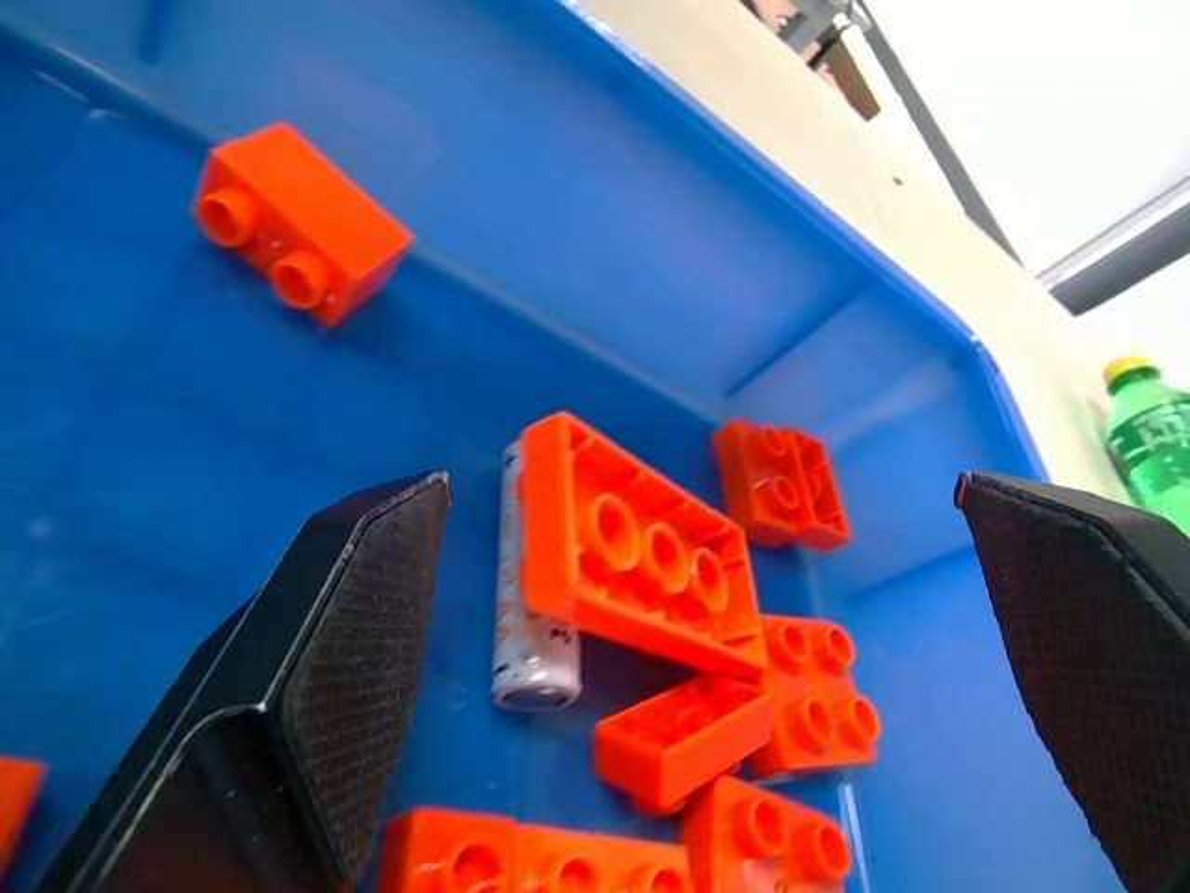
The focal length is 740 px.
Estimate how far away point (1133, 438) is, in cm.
43.1
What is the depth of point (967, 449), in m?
0.177
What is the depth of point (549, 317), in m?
0.183
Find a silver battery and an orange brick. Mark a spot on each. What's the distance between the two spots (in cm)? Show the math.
Silver battery: pixel (534, 659), depth ≈ 12.5 cm
Orange brick: pixel (274, 203), depth ≈ 12.5 cm
Offset across the image ≈ 9.0 cm
Depth offset = 12.5 - 12.5 = 0.0 cm
Straight-line distance = sqrt(offset across the image^2 + depth offset^2) = sqrt(9.0^2 + 0.0^2) = 9.0 cm
